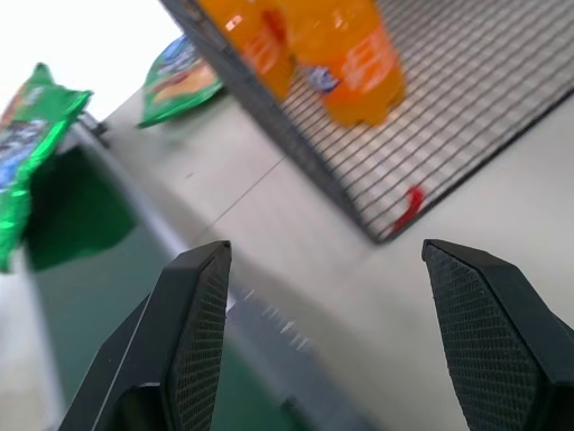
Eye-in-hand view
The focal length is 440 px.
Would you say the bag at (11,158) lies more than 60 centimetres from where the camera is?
No
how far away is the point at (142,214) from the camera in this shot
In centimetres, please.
27.2 centimetres, roughly.
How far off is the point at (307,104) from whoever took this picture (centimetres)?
Roughly 37.8 centimetres from the viewpoint.
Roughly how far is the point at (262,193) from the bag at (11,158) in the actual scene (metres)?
It comes to 0.219 metres.
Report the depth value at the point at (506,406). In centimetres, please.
Approximately 6.8 centimetres.
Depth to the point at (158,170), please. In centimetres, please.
The depth is 45.3 centimetres.
